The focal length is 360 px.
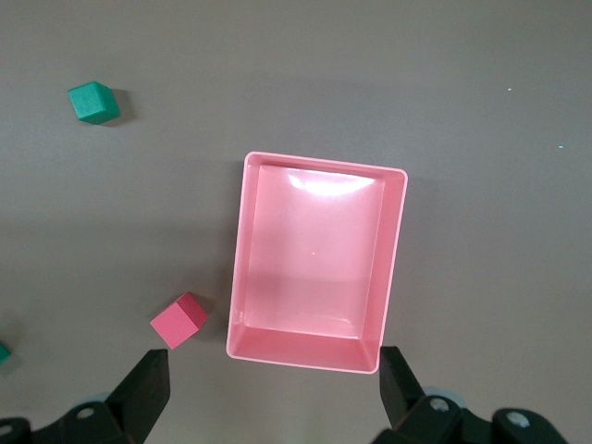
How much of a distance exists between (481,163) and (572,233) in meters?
0.207

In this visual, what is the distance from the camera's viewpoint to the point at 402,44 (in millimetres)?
594

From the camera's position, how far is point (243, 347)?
0.586 meters

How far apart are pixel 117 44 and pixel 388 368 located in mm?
682

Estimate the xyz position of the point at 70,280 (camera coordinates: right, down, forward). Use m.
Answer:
(-0.419, 0.106, 0.654)

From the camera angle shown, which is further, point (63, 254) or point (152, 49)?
point (63, 254)

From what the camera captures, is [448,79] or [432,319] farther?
[432,319]

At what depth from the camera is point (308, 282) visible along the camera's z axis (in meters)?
0.642

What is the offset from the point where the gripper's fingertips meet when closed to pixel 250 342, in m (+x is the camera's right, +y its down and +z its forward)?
(-0.070, 0.141, 0.437)

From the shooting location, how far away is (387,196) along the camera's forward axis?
1.968 feet

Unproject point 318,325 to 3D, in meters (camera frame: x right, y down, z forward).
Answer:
(0.037, 0.185, 0.651)

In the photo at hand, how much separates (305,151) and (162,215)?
0.912ft

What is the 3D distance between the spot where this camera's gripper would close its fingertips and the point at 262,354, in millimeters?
437

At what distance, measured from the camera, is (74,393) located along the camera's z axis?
2.230ft

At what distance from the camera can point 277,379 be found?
2.189 ft

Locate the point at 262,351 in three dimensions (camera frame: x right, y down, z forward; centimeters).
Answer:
(-5.8, 20.7, 58.0)

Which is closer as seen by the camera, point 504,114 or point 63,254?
point 504,114

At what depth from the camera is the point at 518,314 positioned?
644mm

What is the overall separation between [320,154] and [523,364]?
1.760 ft

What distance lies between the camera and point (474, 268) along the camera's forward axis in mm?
635

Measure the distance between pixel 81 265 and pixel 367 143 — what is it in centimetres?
55.9

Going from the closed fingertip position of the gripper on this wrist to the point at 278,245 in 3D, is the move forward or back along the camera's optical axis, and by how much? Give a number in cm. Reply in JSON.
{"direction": "forward", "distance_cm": 47.1}

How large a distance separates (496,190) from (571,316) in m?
0.274

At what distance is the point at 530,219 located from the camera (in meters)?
0.623

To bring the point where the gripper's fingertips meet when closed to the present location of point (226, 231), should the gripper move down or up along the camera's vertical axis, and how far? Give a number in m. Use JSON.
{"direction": "up", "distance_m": 0.045}
